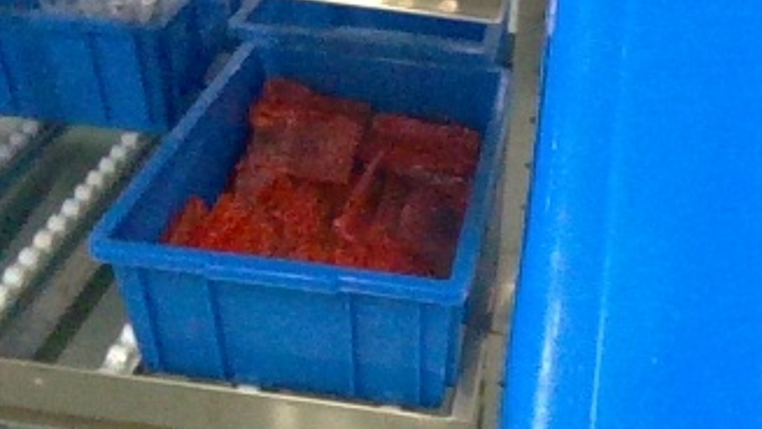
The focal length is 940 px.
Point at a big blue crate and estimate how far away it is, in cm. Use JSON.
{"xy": [238, 318], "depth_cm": 86.5}
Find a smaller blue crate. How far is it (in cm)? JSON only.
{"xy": [31, 61], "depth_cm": 119.5}
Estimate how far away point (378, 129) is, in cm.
111.3
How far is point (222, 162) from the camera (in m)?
1.06
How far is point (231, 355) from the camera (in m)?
0.89
